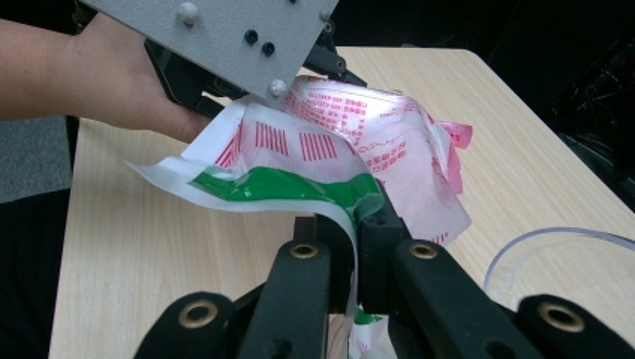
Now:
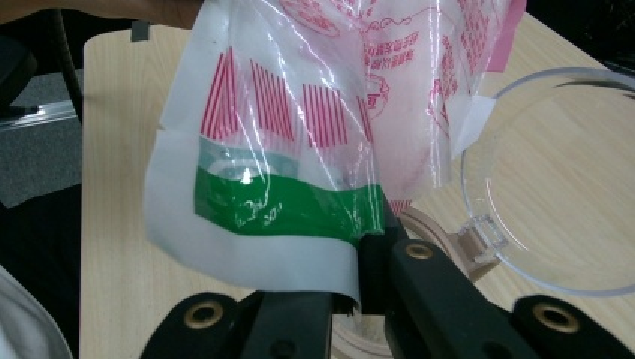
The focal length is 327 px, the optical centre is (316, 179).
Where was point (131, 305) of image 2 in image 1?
out of view
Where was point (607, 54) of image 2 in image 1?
[568, 129]
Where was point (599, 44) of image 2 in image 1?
[563, 120]
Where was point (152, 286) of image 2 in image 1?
[133, 342]
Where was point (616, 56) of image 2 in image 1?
[575, 132]
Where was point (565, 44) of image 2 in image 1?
[548, 132]
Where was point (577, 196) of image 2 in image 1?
[555, 287]
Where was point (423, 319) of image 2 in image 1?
on the gripper
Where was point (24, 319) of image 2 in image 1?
out of view
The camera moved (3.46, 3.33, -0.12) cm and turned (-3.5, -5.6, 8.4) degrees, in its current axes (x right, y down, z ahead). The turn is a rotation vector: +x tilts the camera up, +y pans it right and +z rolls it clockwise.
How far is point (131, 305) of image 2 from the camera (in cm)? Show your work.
Match in image 1: out of view, so can't triangulate
Depth by eye ≈ 22.6 cm
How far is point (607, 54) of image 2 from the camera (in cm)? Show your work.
Match in image 1: (568, 129)
Lens distortion: small
With the camera's turn undone = (568, 129) rotated by (3.5, 5.6, -8.4) degrees = (615, 60)
Disparity in x = 615 - 607 = 8 px, too small to triangulate
Depth by eye ≈ 142.2 cm
